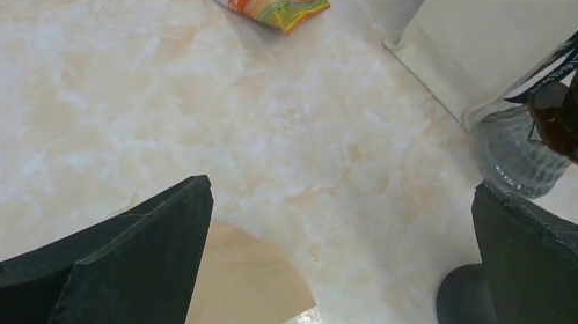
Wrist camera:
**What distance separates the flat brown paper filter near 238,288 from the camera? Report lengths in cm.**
It's 34.1 centimeters away.

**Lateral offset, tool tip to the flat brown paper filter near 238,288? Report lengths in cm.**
Probably 7.6 centimeters left.

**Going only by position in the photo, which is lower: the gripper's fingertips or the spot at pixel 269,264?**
In the photo, the spot at pixel 269,264 appears lower than the gripper's fingertips.

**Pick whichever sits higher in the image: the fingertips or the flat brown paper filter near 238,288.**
In the image, the fingertips appear higher than the flat brown paper filter near 238,288.

